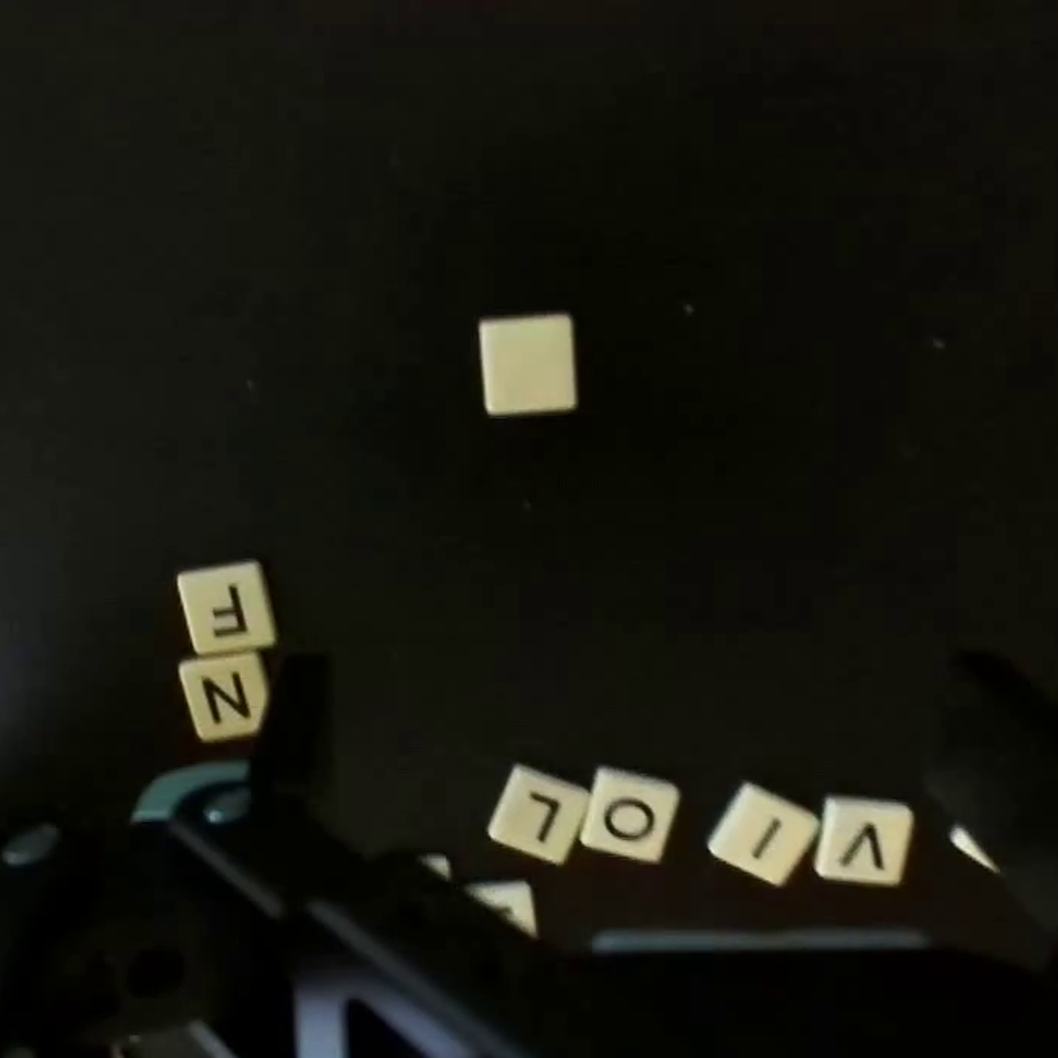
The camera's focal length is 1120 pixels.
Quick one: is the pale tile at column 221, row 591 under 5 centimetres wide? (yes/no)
yes
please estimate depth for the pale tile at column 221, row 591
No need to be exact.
Its depth is about 0.25 metres.
